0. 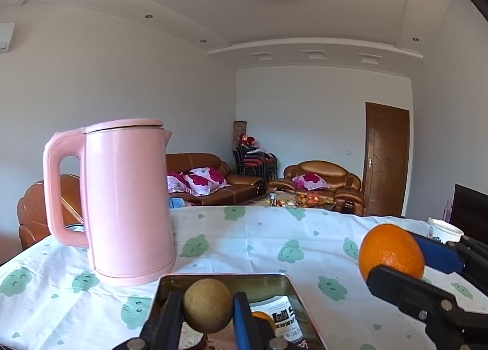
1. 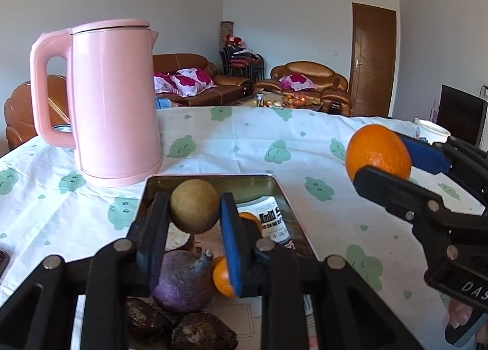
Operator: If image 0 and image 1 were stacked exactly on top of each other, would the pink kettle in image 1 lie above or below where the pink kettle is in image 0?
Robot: above
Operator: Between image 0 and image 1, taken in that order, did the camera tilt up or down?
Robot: down
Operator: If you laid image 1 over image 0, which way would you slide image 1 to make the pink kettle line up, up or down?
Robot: down
